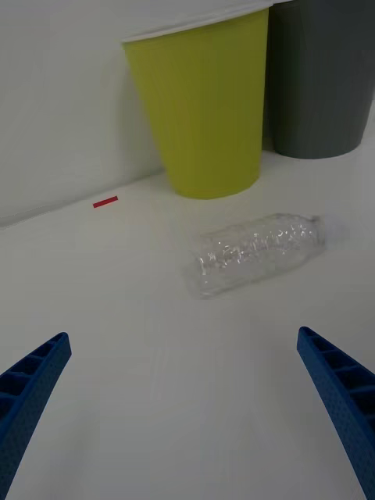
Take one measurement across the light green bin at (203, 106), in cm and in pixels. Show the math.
True span ≈ 22.6 cm
Edge pixels: (195, 26), (235, 193)
Span in the image = √((235 - 195)² + (193 - 26)²) = 172 px
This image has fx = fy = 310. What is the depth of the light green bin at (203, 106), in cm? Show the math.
Distance = focal length · true span / span in the image = 310 · 22.6 / 172 = 40.7 cm
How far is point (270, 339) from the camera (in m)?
0.277
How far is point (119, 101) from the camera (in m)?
0.517
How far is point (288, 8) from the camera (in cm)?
40.0
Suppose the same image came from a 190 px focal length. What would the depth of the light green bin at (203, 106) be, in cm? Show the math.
Distance = focal length · true span / span in the image = 190 · 22.6 / 172 = 25.0 cm
